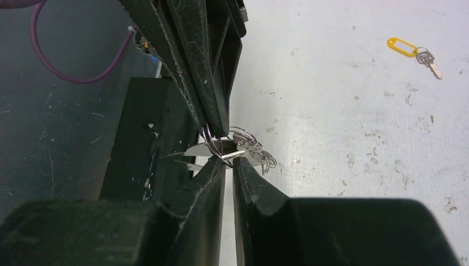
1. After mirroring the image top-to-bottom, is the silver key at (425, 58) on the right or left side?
right
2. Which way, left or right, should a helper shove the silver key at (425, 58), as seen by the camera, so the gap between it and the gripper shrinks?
left
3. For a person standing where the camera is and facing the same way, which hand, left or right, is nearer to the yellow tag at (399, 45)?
right
